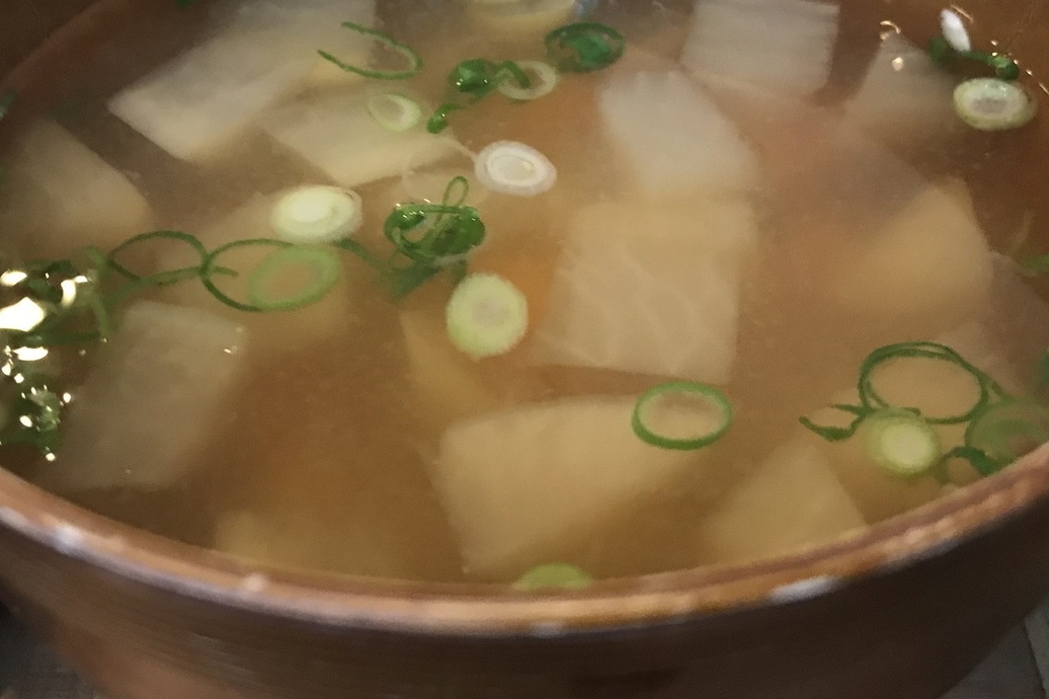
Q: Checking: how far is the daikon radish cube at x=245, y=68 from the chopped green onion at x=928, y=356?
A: Approximately 68 mm
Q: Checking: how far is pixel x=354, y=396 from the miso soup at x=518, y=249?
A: Approximately 20 mm
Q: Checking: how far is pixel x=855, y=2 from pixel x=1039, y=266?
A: Approximately 36 mm
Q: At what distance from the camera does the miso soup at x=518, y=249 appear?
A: Approximately 139 mm
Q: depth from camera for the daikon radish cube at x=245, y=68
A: Approximately 158 mm
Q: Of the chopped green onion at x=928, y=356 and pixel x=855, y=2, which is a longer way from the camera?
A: Pixel x=855, y=2
